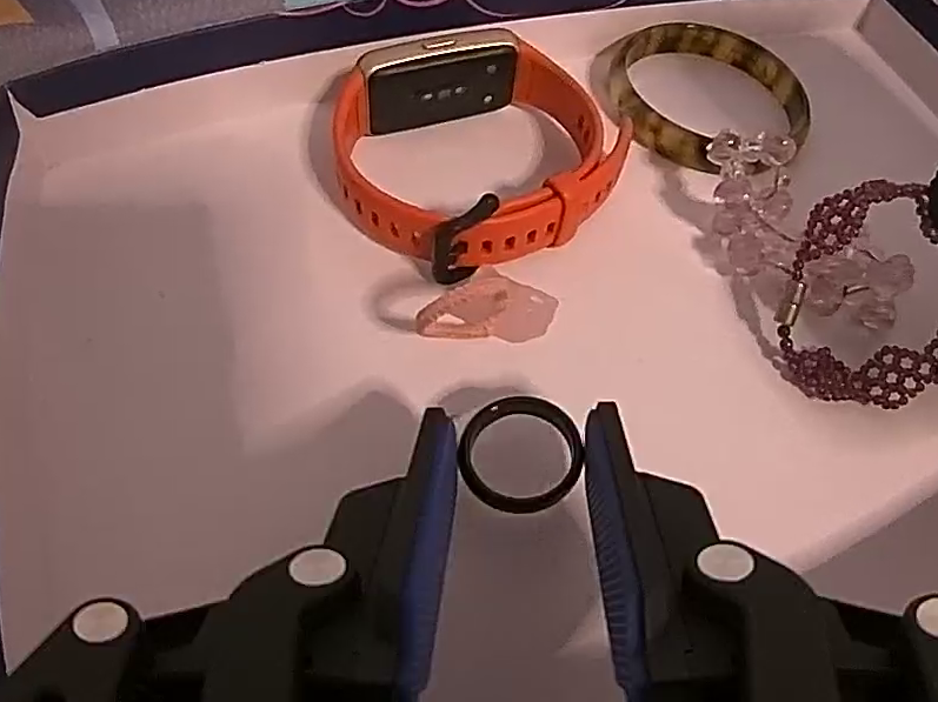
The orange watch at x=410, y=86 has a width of 6.7 cm.
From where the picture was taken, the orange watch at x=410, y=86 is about 17.9 cm away.
